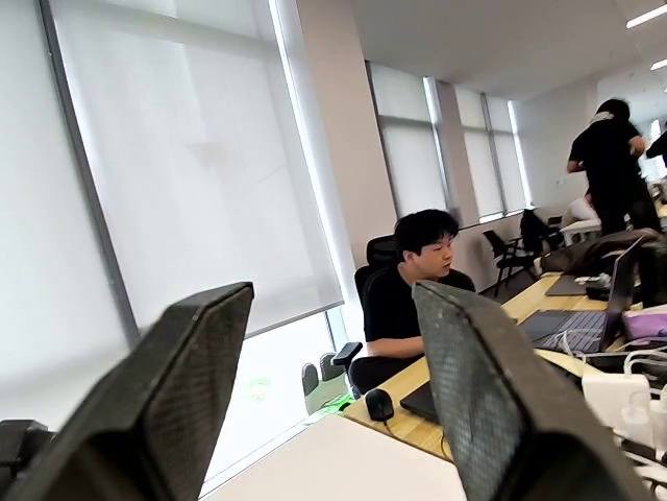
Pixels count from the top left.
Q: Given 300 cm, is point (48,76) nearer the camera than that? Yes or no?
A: yes
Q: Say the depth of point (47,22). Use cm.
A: 119.8 cm
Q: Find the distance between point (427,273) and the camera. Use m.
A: 1.148 m
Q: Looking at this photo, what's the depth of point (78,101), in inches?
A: 49.6 in
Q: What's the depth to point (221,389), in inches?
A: 3.1 in
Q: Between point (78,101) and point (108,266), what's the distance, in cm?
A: 67.1 cm
